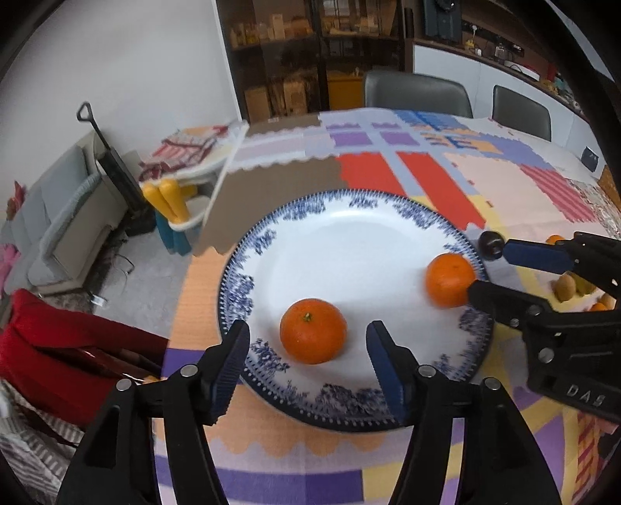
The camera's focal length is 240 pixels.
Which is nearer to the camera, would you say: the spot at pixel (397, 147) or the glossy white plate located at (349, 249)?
glossy white plate located at (349, 249)

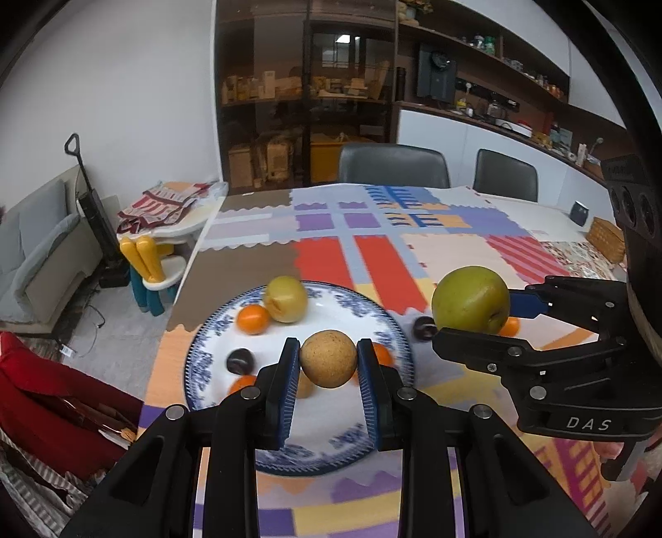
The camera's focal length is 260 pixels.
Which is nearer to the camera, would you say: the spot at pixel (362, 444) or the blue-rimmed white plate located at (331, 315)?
spot at pixel (362, 444)

